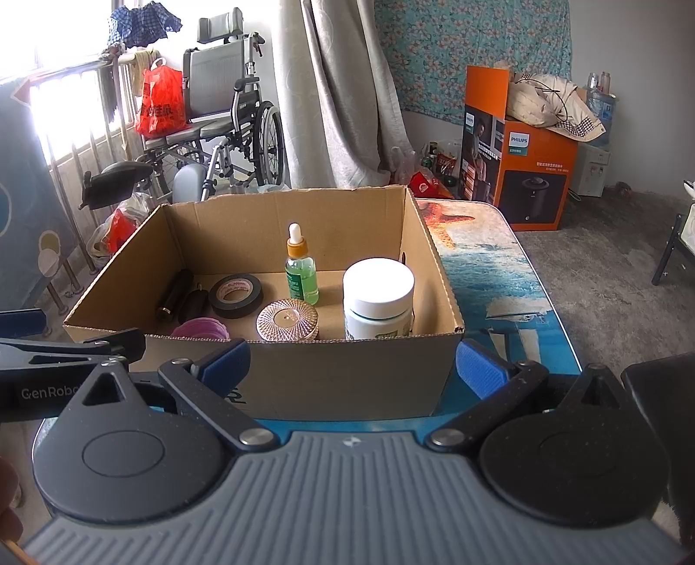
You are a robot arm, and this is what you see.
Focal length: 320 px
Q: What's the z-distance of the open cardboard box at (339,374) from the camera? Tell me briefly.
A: Around 8.5in.
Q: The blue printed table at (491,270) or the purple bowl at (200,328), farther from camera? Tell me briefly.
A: Farther: the blue printed table
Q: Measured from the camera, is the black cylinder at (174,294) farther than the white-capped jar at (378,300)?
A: yes
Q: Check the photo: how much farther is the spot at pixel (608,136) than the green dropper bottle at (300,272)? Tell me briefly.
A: Looks like 52.1in.
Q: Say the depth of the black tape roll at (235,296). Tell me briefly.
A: Looks like 15.6in.
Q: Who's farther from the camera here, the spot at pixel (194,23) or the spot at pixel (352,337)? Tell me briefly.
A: The spot at pixel (194,23), I'd say.
